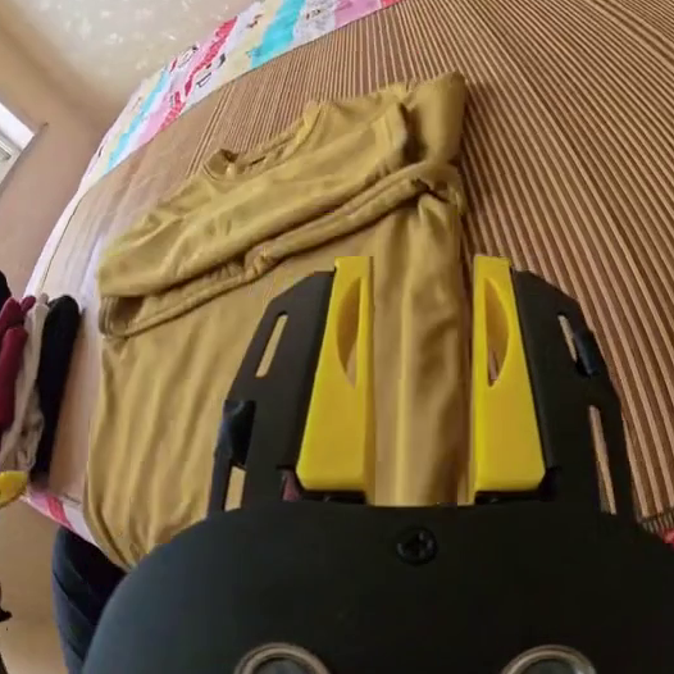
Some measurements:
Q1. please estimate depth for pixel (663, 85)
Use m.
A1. 0.166 m

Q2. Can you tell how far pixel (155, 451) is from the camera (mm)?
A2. 291 mm

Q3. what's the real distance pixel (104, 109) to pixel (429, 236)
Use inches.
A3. 73.9 in

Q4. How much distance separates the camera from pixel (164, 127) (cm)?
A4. 70.5 cm

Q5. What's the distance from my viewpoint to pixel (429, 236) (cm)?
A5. 21.9 cm

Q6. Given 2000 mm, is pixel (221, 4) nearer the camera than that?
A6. Yes

